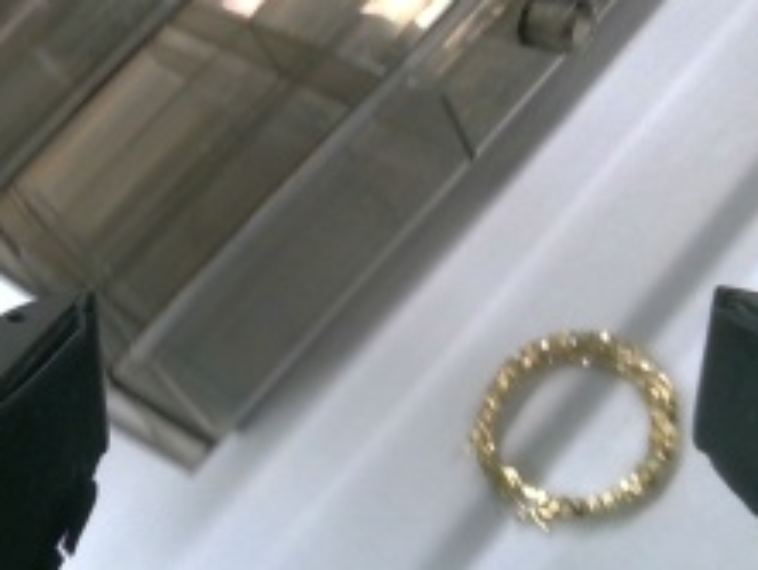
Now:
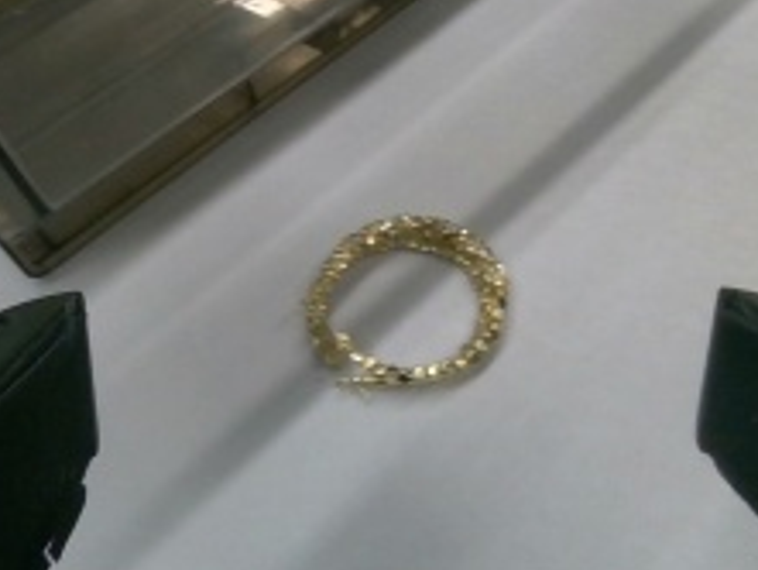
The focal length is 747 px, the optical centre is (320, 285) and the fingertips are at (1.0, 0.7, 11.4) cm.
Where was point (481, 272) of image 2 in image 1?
[646, 384]
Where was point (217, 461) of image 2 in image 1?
out of view
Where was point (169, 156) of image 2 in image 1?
[331, 294]
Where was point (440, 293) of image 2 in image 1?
[609, 409]
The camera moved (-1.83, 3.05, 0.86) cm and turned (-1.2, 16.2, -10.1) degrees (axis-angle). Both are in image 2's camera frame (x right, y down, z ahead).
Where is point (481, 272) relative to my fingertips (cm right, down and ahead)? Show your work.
Same point in image 1: (646, 384)
Lens distortion: small
With the camera's turn undone = (646, 384) rotated by (1.2, -16.2, 10.1) degrees = (398, 395)
Disparity in y = 395 − 272 = 123 px
Pixels from centre = 395 − 285 = 110 px
Depth = (focal length × move down − pixels from centre × move ahead) / disparity = (747 × 3.05 − 110 × 0.86) / 123 = (2278.35 − 94.6) / 123 = 2183.75 / 123 = 17.8 cm
Right of the camera = (x − centre x) × depth / focal length = (481 − 320) × 17.8 / 747 = 3.8 cm
Down from the camera = (y − centre y) × depth / focal length = (272 − 285) × 17.8 / 747 = -0.3 cm
Offset = (right, down, depth) − fingertips = (3.8, -0.3, 17.8) − (1.0, 0.7, 11.4) = (2.8, -1.0, 6.4) cm
Would closing now pinch that exact spot? no
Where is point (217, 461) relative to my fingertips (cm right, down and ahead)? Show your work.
Same point in image 1: out of view, so can't triangulate
Depth ≈ 16.5 cm
Right of the camera = (x − centre x) × depth / focal length = (217 − 320) × 16.5 / 747 = -2.3 cm
Down from the camera = (y − centre y) × depth / focal length = (461 − 285) × 16.5 / 747 = 3.9 cm
Offset = (right, down, depth) − fingertips = (-2.3, 3.9, 16.5) − (1.0, 0.7, 11.4) = (-3.3, 3.2, 5.1) cm
Would closing now pinch that exact spot? no
